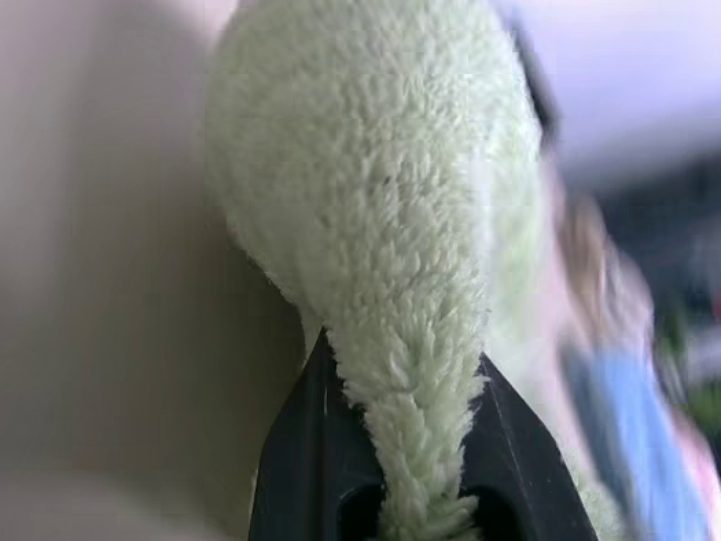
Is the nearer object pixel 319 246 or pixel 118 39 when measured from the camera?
pixel 319 246

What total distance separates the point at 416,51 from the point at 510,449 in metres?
0.054

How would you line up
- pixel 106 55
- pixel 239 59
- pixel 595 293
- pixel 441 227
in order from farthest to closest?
1. pixel 595 293
2. pixel 106 55
3. pixel 239 59
4. pixel 441 227

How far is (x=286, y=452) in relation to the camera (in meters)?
0.061

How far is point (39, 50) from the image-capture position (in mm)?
109

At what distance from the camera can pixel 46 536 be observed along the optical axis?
0.251 ft

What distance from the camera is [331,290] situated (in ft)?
0.221

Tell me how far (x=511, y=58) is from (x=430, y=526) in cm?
7.8

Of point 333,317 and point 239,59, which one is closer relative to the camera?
point 333,317

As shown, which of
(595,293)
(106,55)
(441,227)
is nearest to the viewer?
(441,227)

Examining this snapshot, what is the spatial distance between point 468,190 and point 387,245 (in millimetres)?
14

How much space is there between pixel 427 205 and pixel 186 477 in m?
0.070

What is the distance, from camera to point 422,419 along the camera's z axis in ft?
0.198

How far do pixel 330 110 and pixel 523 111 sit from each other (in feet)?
0.141

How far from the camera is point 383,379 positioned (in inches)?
2.44

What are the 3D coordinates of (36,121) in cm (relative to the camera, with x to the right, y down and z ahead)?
(-6.3, -2.9, 10.2)

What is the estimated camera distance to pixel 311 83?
75 mm

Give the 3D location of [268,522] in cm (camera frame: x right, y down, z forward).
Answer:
(-1.0, 2.6, 5.5)

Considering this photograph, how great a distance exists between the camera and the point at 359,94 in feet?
0.236

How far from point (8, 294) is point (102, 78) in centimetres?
6.0

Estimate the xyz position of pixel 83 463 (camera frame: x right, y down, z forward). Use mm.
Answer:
(-45, 31, 85)

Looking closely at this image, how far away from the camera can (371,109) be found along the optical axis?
0.232ft
